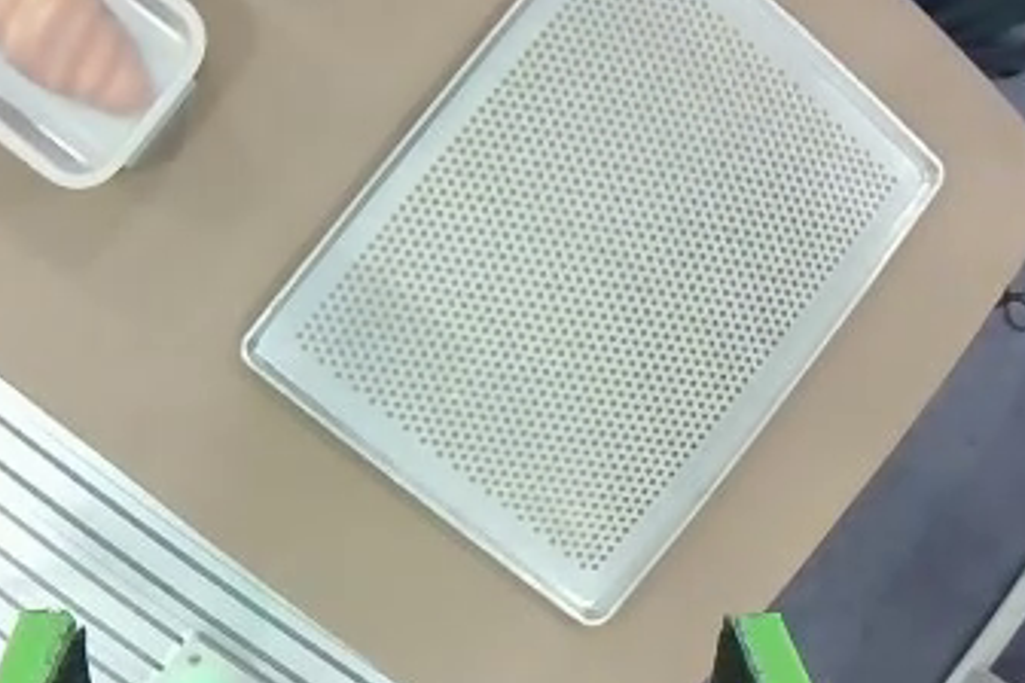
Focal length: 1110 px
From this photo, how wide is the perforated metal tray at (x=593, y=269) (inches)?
16
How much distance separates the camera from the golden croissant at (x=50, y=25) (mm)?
646
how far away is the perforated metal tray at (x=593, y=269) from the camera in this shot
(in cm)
71
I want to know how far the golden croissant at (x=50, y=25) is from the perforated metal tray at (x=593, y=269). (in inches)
15
